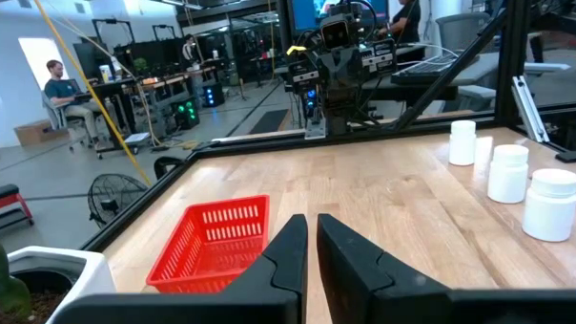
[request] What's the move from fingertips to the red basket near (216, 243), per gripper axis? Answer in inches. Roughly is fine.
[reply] Measured from the fingertips in the gripper frame, the red basket lies 4 in left, 7 in down and 10 in forward.
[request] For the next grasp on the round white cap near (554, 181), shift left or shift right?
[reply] In this image, the round white cap near (554, 181) sits on the gripper's right.
